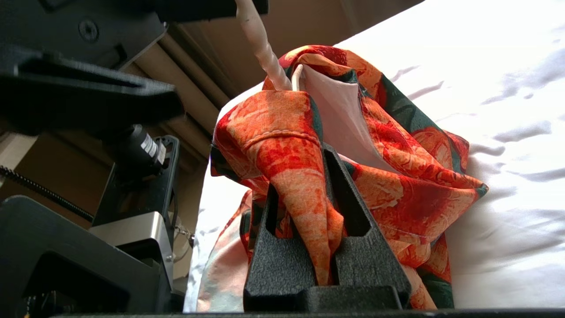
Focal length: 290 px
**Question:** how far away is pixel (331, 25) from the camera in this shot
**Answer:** 1.388 meters

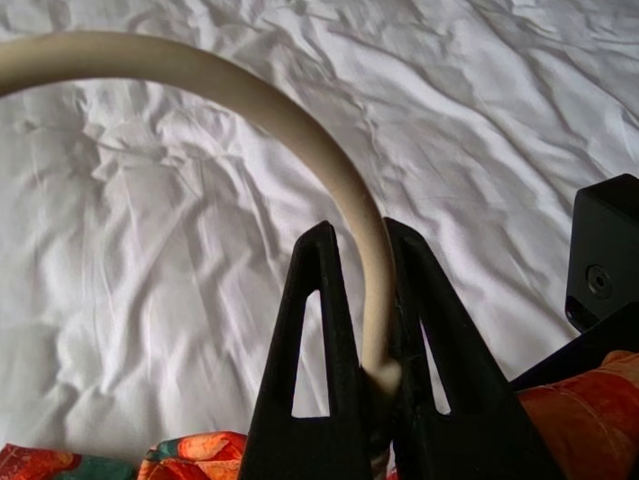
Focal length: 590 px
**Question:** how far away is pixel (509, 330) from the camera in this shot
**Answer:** 0.457 meters

